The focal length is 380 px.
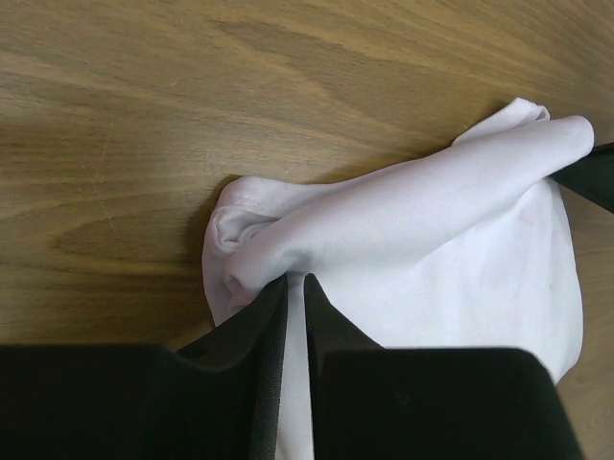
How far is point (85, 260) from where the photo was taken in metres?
0.119

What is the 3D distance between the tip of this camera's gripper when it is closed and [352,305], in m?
0.035

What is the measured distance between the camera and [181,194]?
132 mm

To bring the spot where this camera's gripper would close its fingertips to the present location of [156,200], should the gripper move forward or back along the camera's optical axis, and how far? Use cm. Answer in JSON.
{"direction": "back", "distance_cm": 2.2}

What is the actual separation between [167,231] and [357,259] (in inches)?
2.93

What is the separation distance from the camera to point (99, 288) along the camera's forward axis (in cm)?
12.2

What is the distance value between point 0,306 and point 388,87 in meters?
0.168

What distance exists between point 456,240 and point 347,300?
2.81 inches

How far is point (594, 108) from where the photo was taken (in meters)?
0.288

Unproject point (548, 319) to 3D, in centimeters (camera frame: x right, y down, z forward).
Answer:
(15.9, 5.7, 24.7)

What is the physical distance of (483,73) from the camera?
209 millimetres

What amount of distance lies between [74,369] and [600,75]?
373mm

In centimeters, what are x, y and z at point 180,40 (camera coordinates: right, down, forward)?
(-4.2, -6.4, 12.3)

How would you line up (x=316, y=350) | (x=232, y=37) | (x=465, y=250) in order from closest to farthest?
(x=316, y=350)
(x=232, y=37)
(x=465, y=250)

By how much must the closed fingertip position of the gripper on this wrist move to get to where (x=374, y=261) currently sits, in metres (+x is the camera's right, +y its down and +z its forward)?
(0.034, -0.007, 0.012)

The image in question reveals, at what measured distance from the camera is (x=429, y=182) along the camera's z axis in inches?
6.41

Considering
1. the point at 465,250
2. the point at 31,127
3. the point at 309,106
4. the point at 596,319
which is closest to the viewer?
the point at 31,127

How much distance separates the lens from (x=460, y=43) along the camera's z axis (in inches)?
7.67

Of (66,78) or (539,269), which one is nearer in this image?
(66,78)

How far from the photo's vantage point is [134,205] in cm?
12.4

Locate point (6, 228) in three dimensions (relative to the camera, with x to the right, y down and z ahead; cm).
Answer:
(-8.7, -0.2, 10.7)

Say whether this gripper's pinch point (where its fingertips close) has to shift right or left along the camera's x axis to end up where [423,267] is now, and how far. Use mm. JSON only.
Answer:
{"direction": "right", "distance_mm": 63}

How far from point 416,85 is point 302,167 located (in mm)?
76

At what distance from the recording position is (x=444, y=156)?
17.6 cm

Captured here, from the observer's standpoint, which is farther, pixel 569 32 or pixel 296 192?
pixel 569 32

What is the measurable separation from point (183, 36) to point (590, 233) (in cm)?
35.5

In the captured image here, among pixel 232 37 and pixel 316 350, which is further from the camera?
pixel 232 37
